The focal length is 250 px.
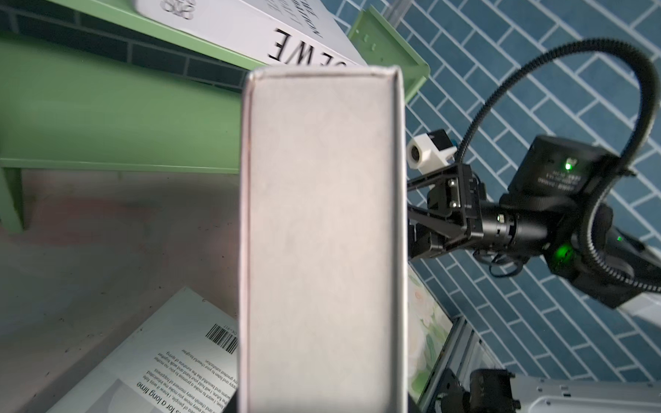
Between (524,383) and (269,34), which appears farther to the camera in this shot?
(524,383)

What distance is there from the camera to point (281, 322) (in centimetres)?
5.5

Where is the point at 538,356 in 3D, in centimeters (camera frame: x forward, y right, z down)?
(63.8, 52.9, 35.7)

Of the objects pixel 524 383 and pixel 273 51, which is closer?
pixel 273 51

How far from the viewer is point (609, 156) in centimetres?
23.2

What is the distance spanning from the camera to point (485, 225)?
0.845 feet

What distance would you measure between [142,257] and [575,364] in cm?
93.4

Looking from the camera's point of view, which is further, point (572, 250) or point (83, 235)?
point (83, 235)

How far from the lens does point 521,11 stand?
58.3 centimetres

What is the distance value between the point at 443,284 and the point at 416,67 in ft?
1.888

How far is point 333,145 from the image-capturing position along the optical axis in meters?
0.060

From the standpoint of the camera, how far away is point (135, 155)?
0.295 metres

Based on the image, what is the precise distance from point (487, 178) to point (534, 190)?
45.0 cm

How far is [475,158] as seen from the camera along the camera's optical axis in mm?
668

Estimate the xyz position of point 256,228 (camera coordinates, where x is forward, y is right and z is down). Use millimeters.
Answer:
(57, -18, 5)

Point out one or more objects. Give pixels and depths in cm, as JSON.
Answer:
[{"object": "white book", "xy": [319, 232], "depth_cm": 5.8}]

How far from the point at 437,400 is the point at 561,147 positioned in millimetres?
455

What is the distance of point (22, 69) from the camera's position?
0.912ft
